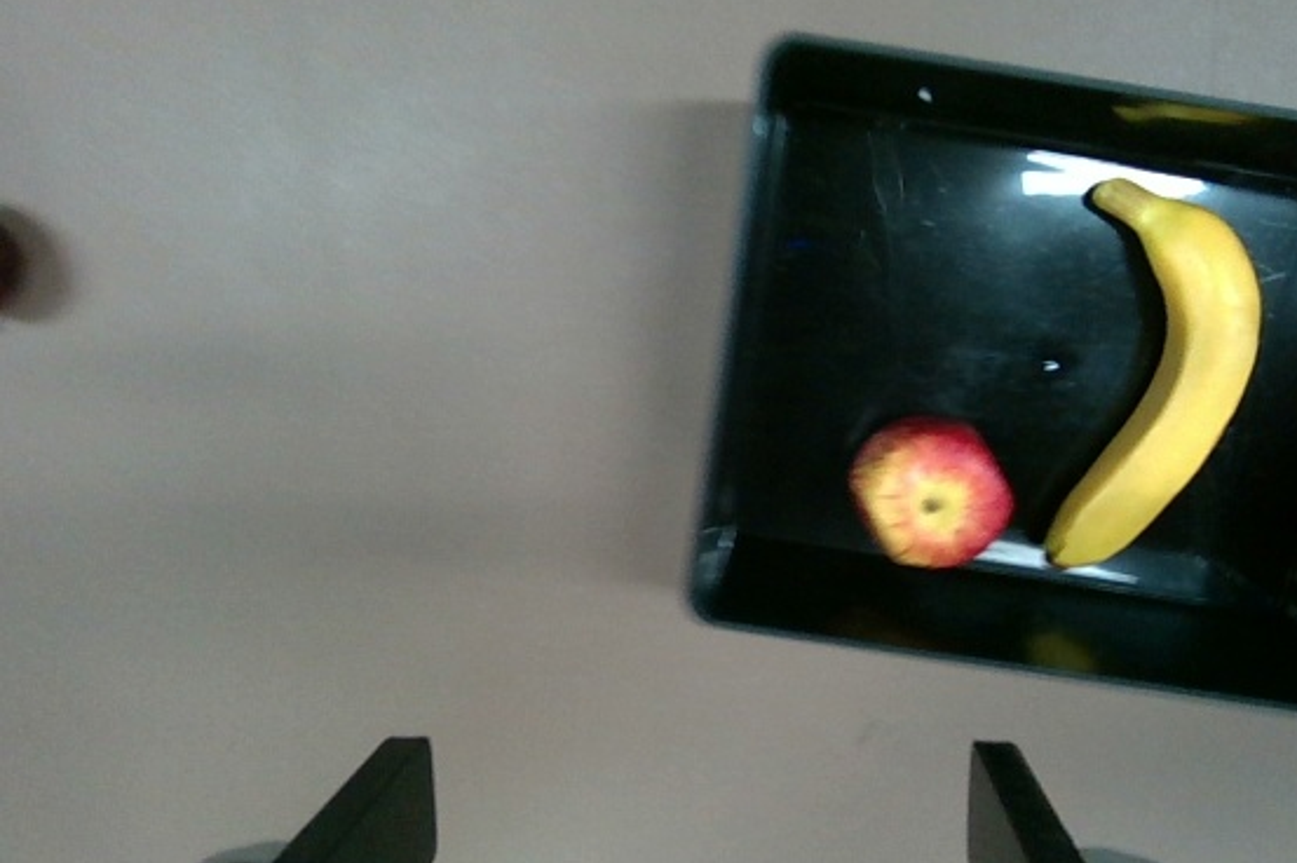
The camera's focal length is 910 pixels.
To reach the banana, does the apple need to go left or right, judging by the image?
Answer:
Right.
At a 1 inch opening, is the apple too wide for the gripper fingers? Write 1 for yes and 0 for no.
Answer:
1
